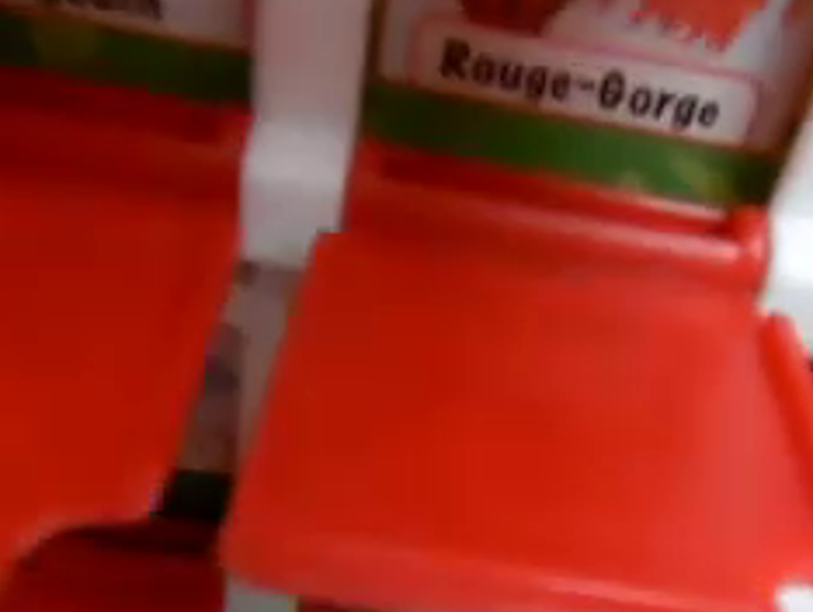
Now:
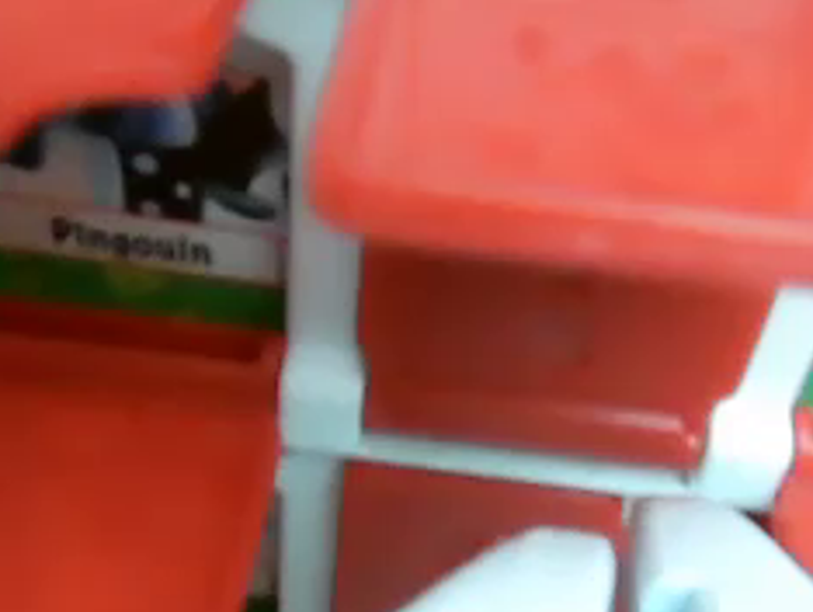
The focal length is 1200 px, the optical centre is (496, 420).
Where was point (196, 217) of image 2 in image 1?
out of view
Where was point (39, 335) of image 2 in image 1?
out of view
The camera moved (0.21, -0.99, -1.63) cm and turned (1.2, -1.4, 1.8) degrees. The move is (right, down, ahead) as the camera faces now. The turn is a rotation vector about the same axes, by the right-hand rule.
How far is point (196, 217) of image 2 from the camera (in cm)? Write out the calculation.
In image 1: out of view, so can't triangulate
Estimated depth: about 8.5 cm
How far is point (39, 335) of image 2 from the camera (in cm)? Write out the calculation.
In image 1: out of view, so can't triangulate
Estimated depth: about 8.6 cm
